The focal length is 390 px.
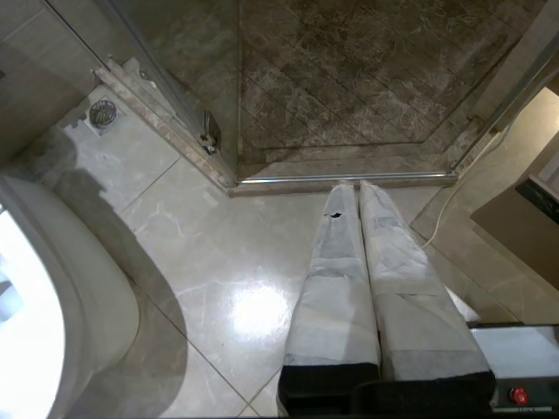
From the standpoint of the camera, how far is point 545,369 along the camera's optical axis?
0.642 meters

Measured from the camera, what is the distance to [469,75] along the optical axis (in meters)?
1.069

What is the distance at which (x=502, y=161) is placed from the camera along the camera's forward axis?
1.005m

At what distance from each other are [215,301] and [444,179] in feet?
2.187

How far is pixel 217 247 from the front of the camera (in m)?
1.041

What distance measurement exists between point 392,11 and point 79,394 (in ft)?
4.069

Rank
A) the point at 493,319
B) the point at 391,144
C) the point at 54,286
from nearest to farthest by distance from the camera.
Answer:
the point at 54,286 < the point at 493,319 < the point at 391,144

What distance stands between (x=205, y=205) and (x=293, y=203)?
237 millimetres

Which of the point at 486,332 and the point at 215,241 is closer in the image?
the point at 486,332

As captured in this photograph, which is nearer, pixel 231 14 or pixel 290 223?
pixel 290 223

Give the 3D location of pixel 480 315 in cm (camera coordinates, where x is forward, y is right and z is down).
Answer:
(90.8, 49.4, 26.0)

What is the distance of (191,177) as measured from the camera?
110.6cm

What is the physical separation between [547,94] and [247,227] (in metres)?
0.924

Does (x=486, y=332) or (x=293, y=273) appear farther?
(x=293, y=273)

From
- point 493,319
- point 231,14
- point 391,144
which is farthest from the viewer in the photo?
point 231,14

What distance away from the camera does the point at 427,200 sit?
1005 mm

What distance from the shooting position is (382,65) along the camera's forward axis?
111.0 centimetres

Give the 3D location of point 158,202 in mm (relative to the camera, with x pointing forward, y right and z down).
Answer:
(1097, -323, -18)

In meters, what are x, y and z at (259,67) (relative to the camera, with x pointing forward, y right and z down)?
(1.155, -0.056, -0.413)

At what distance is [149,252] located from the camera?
3.479ft

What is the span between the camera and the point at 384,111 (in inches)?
42.08

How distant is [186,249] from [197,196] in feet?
0.477

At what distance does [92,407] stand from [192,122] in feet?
2.420
